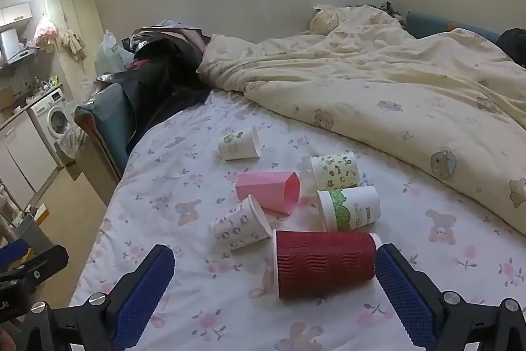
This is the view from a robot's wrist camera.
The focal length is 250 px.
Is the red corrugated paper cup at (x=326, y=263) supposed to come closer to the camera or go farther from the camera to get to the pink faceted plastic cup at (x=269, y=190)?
farther
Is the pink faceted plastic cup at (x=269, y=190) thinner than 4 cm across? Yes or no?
No.
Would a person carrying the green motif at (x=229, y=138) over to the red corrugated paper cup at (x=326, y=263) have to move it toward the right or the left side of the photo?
right
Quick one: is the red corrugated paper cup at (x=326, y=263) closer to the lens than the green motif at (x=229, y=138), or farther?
closer
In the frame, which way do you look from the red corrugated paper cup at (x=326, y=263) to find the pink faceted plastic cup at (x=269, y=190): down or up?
up
